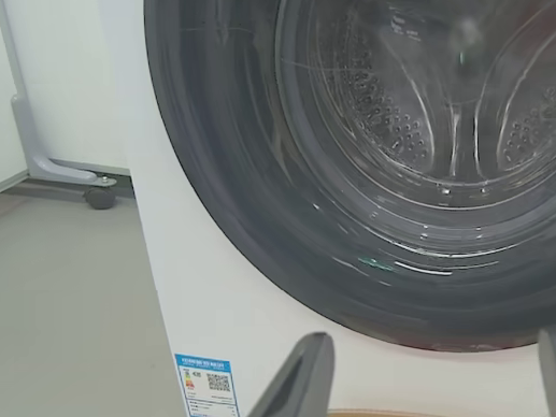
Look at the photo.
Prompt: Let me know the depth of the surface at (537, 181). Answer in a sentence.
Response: The estimated depth of the surface at (537, 181) from the camera is 418 mm.

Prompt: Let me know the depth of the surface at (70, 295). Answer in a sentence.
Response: The estimated depth of the surface at (70, 295) from the camera is 864 mm.

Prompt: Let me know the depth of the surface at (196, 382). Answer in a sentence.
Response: The estimated depth of the surface at (196, 382) from the camera is 622 mm.

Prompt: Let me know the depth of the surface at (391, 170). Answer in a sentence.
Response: The estimated depth of the surface at (391, 170) from the camera is 474 mm.

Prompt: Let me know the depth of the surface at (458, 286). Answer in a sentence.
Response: The estimated depth of the surface at (458, 286) from the camera is 435 mm.

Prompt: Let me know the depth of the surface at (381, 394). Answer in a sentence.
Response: The estimated depth of the surface at (381, 394) from the camera is 562 mm.

